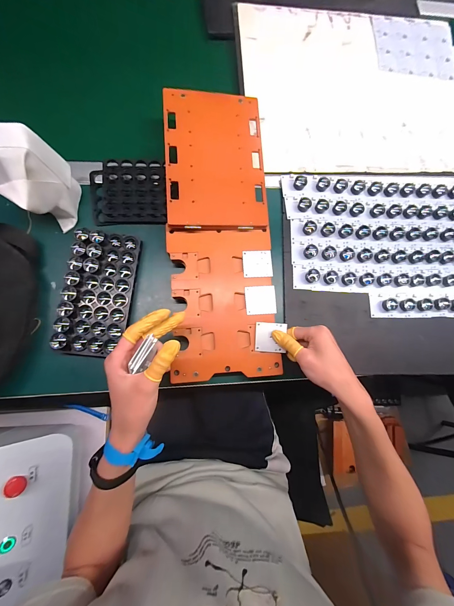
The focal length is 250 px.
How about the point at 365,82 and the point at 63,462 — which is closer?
the point at 63,462

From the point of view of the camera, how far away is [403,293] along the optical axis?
18.03 inches

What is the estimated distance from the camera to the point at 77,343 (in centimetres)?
37.8

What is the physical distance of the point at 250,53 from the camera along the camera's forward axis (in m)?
0.497

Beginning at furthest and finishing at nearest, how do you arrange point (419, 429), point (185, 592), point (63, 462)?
point (419, 429), point (63, 462), point (185, 592)

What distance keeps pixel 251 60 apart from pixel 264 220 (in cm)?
35.7

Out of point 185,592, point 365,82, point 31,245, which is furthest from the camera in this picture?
point 365,82

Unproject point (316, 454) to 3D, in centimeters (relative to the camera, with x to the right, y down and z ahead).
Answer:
(29.6, 50.5, 83.9)

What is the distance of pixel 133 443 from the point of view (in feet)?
0.946

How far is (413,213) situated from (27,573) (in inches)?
36.04

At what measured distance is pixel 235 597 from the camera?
0.232m

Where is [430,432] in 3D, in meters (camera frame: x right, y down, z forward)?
(0.996, 0.634, 1.237)

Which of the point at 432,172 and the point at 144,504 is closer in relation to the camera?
the point at 144,504

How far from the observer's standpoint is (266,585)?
0.259 m

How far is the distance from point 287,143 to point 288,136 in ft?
0.043

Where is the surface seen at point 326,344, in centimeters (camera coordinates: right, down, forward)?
(13.9, 5.7, 35.0)

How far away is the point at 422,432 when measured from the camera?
1259mm

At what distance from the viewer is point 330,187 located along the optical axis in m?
0.470

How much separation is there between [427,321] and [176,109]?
22.35 inches

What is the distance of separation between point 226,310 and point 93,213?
28.3 centimetres

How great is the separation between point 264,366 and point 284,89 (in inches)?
21.26

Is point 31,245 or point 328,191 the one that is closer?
point 31,245

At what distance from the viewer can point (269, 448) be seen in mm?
540
